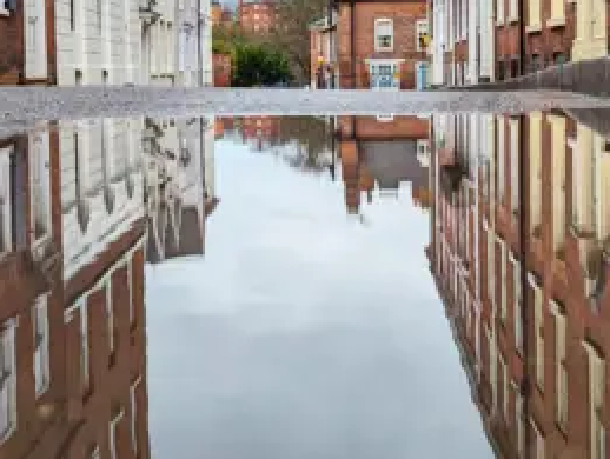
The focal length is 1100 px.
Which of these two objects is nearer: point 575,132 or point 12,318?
point 12,318

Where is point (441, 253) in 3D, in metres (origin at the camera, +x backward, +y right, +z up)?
(-2.63, 0.33, -0.05)

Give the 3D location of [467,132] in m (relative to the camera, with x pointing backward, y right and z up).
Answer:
(-6.19, 0.92, 0.55)

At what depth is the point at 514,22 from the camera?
22.0 metres

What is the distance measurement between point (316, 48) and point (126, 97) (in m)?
63.2

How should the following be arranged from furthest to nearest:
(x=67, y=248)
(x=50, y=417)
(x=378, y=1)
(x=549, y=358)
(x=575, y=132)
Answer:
1. (x=378, y=1)
2. (x=575, y=132)
3. (x=67, y=248)
4. (x=549, y=358)
5. (x=50, y=417)

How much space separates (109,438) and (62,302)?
726mm

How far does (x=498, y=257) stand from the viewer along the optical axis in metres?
2.49

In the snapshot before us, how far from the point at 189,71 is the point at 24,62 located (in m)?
21.1

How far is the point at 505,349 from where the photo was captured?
1723mm

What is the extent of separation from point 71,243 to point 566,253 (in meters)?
1.14

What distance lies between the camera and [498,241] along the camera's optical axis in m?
2.69

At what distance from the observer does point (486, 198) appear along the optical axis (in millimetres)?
3480

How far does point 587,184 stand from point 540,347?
1.99 metres

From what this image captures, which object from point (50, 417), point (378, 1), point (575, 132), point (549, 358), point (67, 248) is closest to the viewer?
point (50, 417)

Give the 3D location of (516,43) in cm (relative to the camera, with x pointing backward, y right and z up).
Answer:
(-2194, 428, 376)

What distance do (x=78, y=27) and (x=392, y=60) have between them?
40.4 metres

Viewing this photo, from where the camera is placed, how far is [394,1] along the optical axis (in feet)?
196

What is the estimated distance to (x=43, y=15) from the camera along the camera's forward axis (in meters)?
18.9

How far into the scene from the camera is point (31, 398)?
4.66 feet

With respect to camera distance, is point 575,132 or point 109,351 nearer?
point 109,351

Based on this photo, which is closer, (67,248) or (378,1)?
(67,248)

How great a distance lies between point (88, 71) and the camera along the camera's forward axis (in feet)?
71.3
